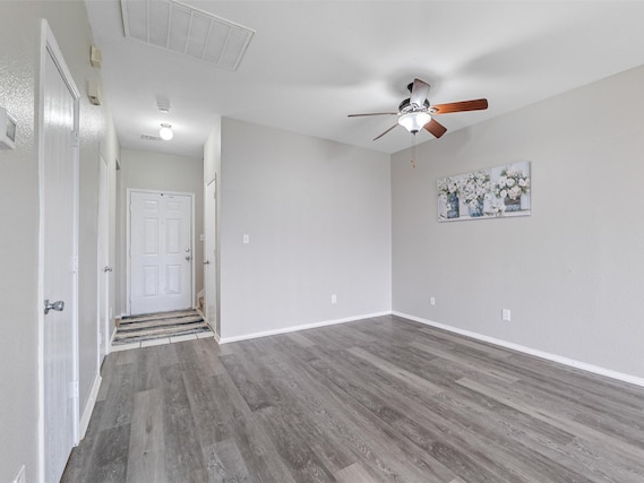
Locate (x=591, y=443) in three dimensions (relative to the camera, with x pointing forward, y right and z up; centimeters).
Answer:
(177, 166, -124)

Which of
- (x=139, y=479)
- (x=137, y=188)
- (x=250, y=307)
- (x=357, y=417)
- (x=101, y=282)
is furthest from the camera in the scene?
(x=137, y=188)

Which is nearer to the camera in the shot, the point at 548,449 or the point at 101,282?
the point at 548,449

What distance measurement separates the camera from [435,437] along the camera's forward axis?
1.88m

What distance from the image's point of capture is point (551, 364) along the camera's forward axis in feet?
9.51

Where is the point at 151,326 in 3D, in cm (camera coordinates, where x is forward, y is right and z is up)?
(449, -244, -122)

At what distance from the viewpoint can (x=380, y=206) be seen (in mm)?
5079

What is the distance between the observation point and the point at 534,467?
1.60 meters

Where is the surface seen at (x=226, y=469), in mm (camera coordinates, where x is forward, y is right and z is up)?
(1689, -514, -1251)

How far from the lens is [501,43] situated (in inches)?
89.0

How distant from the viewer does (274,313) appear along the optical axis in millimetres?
4090

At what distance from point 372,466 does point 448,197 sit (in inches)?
133

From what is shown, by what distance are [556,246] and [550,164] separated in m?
0.85

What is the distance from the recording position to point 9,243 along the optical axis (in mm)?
1043

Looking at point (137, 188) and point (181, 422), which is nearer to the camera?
point (181, 422)

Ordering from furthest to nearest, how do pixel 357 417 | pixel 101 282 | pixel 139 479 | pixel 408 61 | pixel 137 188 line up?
1. pixel 137 188
2. pixel 101 282
3. pixel 408 61
4. pixel 357 417
5. pixel 139 479

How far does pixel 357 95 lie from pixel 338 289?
2701 millimetres

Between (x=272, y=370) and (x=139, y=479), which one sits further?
(x=272, y=370)

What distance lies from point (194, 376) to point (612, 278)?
3.93m

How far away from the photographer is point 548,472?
61.6 inches

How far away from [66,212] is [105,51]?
162cm

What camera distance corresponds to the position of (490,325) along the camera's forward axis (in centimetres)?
357

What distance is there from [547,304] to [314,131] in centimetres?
352
